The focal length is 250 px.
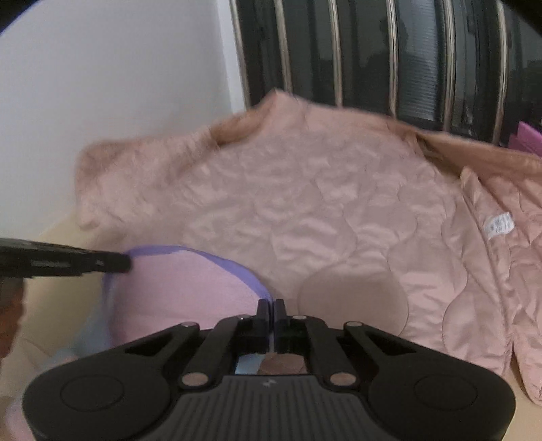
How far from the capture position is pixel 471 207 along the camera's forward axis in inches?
10.10

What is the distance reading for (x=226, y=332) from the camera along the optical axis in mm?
84

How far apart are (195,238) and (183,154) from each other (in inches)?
9.26

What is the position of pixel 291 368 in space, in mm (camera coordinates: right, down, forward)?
(14, 82, 158)

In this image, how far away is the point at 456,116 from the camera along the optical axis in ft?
1.365

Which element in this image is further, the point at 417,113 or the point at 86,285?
the point at 417,113

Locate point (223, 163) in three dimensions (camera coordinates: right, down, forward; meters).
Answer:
(-0.084, -0.149, 0.430)

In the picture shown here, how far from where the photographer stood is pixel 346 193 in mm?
320

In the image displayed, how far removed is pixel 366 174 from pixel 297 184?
0.112m

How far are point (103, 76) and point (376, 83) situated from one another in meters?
0.641

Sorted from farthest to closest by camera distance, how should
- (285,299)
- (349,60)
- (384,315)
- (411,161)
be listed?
1. (349,60)
2. (411,161)
3. (285,299)
4. (384,315)

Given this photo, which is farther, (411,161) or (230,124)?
(230,124)

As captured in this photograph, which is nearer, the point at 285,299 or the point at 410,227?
the point at 285,299

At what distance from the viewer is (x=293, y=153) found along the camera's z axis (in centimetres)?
43.6

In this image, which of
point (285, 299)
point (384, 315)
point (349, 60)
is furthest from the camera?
point (349, 60)

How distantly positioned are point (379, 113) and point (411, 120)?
0.270 ft

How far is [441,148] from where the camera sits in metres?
0.354

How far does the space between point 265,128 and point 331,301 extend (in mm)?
460

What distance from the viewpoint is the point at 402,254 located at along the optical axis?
22.8 cm

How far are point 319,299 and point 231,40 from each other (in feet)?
2.709

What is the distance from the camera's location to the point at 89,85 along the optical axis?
1.170 feet

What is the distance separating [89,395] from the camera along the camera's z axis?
42 mm

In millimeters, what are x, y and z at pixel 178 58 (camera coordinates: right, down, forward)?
(-254, -520, 523)
